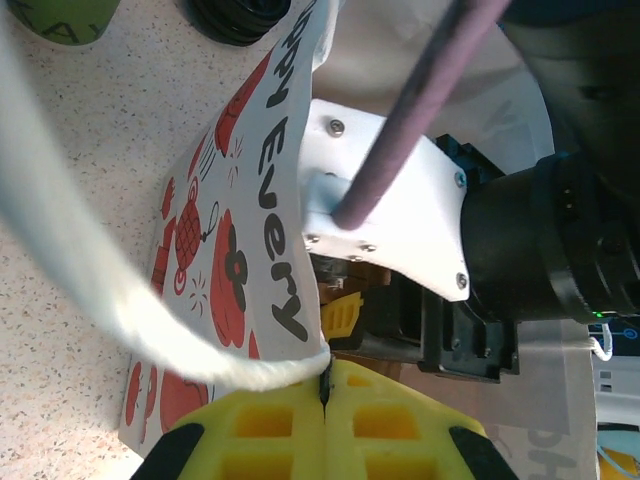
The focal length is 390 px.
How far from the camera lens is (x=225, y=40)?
38.2 cm

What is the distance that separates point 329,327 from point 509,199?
0.332ft

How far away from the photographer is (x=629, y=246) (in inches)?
4.16

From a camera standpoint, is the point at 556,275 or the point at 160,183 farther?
the point at 160,183

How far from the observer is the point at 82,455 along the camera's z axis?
0.271 m

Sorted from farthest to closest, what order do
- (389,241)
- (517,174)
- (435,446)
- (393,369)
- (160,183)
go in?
(160,183) > (393,369) > (517,174) > (389,241) > (435,446)

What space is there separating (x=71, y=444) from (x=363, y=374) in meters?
0.285

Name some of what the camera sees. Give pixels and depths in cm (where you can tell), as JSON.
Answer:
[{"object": "white cord handle", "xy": [100, 290]}, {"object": "round black plastic lid", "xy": [234, 15], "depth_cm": 35.0}, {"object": "small olive-green paper cup", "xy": [61, 15], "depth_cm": 26.1}]

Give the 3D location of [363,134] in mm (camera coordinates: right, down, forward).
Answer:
(14, -33, 121)

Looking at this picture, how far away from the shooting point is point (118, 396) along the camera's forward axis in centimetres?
29.0

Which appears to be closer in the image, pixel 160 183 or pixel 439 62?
pixel 439 62

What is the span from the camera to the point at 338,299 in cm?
18.6

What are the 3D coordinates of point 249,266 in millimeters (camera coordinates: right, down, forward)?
(-21, 8, 115)

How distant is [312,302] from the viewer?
8.8 centimetres

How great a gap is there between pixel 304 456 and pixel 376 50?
0.200 meters

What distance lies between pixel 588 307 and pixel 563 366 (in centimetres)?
5.6

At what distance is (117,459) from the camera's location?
0.927 ft

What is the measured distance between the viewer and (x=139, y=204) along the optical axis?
322mm
